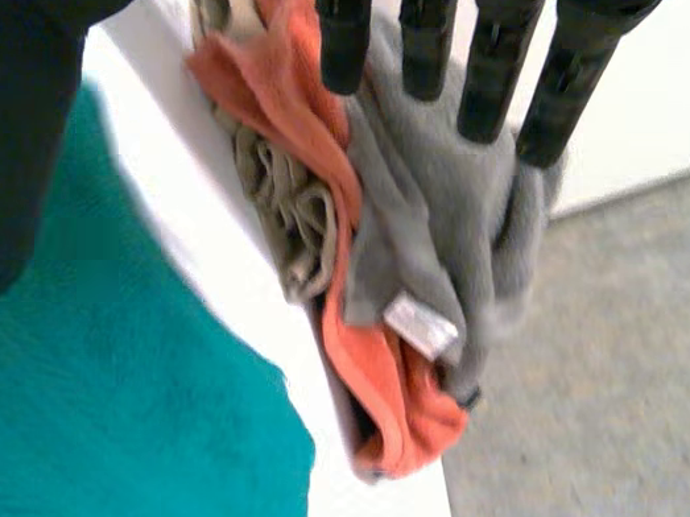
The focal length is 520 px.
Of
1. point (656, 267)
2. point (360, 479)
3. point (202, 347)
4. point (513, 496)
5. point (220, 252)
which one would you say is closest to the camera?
point (202, 347)

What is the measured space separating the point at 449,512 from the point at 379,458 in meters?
0.344

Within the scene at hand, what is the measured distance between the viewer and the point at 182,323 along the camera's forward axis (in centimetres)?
22.0

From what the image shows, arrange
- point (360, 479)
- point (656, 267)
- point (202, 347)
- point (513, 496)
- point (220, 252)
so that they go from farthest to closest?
point (656, 267)
point (513, 496)
point (360, 479)
point (220, 252)
point (202, 347)

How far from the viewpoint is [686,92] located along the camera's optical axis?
75.5 cm

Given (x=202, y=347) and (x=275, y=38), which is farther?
(x=275, y=38)

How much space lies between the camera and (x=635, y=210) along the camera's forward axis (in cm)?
79.5

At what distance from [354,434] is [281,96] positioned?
0.234 m

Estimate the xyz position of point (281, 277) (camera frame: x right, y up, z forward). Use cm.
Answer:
(-4.1, -1.3, 33.8)

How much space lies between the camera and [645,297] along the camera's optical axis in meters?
0.697

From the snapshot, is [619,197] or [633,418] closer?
[633,418]

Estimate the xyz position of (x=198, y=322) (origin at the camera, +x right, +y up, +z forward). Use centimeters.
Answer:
(-6.6, -2.9, 23.1)

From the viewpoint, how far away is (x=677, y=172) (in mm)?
803

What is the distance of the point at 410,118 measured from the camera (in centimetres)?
34.7

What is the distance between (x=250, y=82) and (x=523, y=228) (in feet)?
0.775

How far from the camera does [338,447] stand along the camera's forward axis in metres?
0.336

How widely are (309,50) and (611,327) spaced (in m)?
0.563

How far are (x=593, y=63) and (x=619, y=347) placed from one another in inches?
24.77

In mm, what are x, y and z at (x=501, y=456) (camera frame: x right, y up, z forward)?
(193, -245, 637)

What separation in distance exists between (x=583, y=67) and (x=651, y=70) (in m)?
0.745

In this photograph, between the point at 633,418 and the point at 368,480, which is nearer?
the point at 368,480

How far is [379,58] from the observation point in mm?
349

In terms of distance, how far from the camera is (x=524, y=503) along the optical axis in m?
0.592
